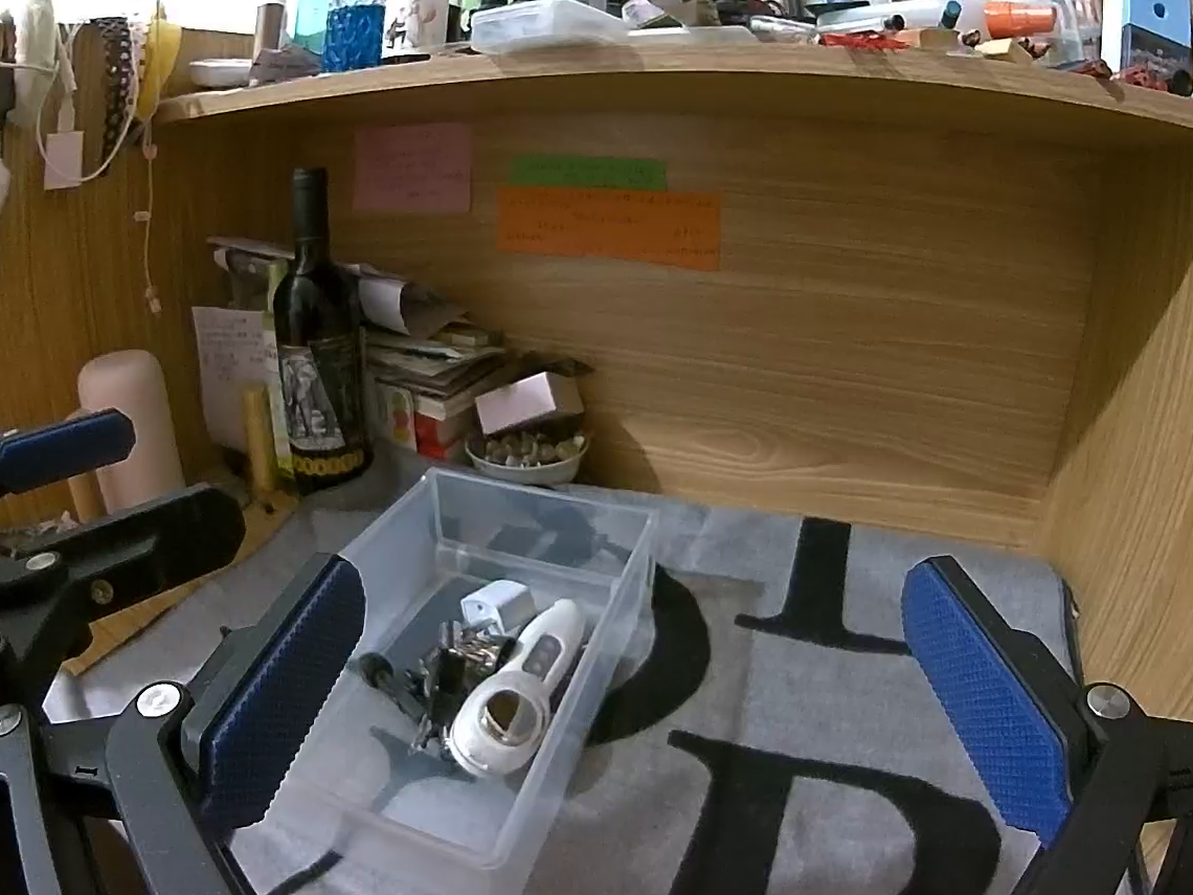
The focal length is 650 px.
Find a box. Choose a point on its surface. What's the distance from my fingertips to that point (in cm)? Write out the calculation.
Where the fingertips would meet: at (635, 563), depth: about 12.9 cm
Box: at (539, 396), depth: about 53.6 cm
Forward = object depth - fingertip depth = 53.6 - 12.9 = 40.7 cm
Right of the fingertips: about -7.7 cm
Down from the fingertips: about -2.8 cm
Total distance = sqrt(forward^2 + right^2 + down^2) = sqrt(40.7^2 + (-7.7)^2 + (-2.8)^2) = 41.5 cm
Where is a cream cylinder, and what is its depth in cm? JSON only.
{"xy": [126, 382], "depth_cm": 40.0}
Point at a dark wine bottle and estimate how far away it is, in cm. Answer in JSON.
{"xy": [318, 339], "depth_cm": 45.2}
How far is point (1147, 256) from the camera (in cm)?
32.0
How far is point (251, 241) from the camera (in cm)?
53.6
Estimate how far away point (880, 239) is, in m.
0.48
